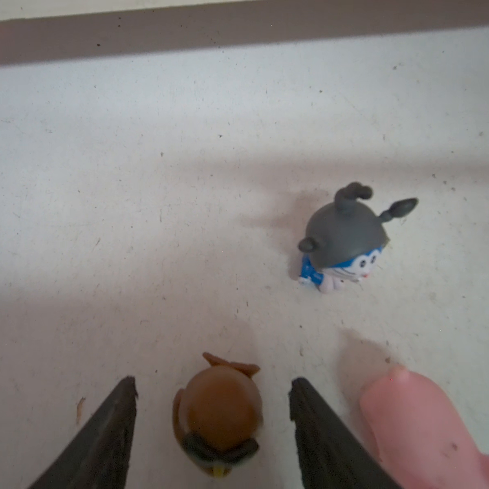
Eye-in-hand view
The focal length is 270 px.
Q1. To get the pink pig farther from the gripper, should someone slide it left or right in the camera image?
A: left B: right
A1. B

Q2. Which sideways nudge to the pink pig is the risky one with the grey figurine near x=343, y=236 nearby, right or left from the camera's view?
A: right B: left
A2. B

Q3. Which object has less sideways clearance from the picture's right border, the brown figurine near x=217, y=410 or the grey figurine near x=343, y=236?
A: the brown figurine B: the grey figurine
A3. B

